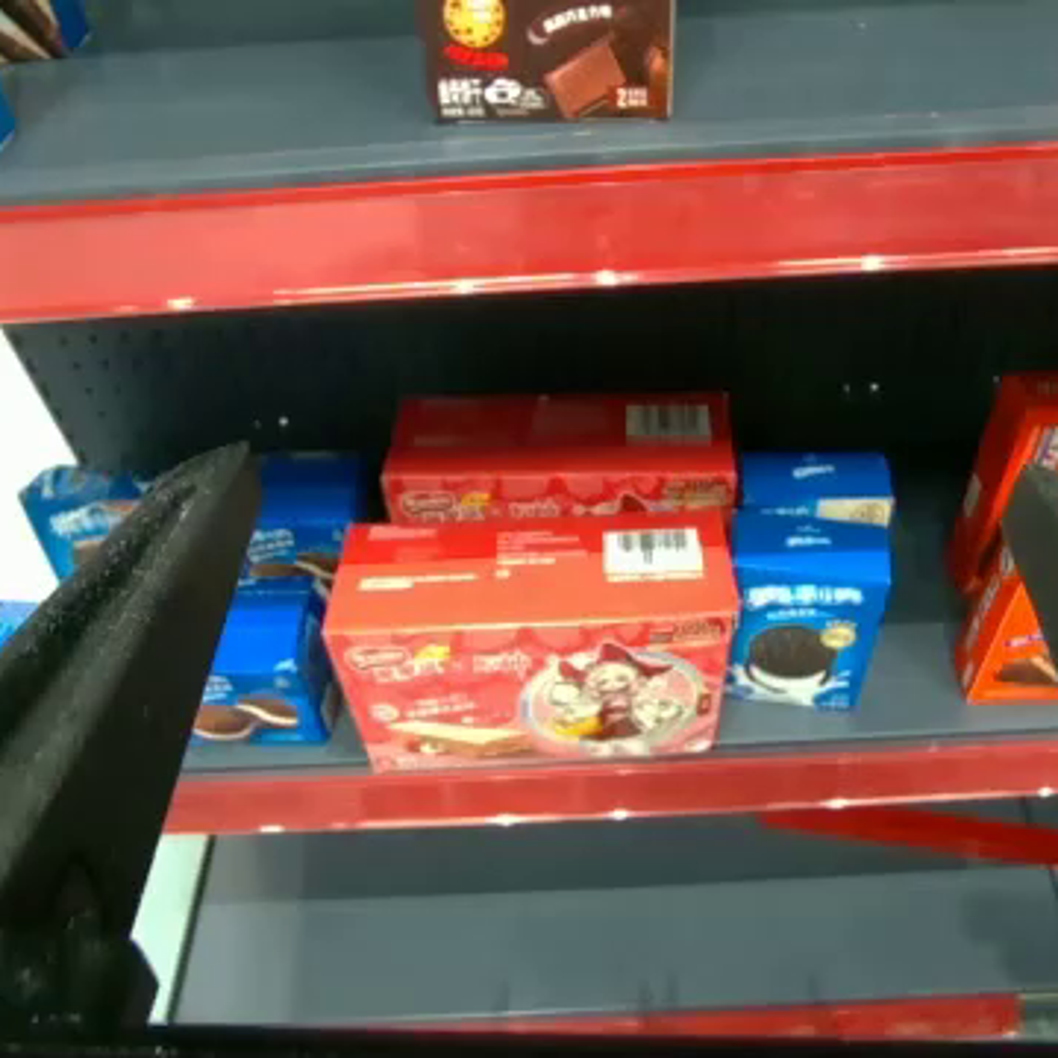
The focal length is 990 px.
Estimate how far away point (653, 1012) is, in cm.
92.1
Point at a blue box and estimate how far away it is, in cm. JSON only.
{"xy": [812, 562], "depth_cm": 59.2}
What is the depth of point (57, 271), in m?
0.362
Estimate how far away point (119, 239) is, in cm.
35.6
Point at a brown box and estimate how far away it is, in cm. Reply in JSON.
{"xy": [533, 60], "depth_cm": 34.5}
